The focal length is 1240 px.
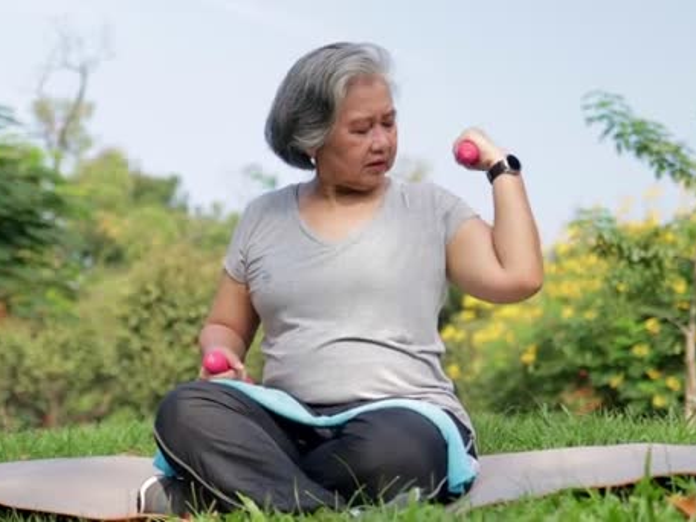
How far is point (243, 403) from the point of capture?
9.42 feet

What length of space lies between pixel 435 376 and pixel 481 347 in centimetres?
678

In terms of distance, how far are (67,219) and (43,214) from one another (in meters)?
0.42

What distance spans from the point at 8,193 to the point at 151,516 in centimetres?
682

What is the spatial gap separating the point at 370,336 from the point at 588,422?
1434 millimetres

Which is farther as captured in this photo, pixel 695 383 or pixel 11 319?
pixel 11 319

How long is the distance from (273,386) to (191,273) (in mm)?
8782

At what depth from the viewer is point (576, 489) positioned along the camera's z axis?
278 cm

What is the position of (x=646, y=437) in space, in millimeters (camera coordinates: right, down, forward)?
(882, 521, 3692)

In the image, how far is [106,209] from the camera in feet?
91.1

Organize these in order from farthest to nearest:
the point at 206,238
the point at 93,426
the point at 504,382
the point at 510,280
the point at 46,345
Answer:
the point at 206,238 > the point at 46,345 > the point at 504,382 > the point at 93,426 > the point at 510,280

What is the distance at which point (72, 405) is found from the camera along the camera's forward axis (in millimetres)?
14323

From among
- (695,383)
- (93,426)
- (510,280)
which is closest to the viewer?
(510,280)

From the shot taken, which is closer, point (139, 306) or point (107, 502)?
point (107, 502)

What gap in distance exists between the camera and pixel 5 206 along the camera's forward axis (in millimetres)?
9310

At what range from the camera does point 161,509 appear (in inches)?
116

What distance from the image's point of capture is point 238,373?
3058 mm

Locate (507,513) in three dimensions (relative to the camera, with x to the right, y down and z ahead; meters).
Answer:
(0.32, 0.50, 2.49)

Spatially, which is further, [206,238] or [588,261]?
[206,238]

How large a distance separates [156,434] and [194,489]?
156 mm

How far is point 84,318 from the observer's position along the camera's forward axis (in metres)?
14.8

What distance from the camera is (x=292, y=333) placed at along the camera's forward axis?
304cm

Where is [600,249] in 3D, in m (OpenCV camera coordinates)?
(1.57, -0.07, 7.76)
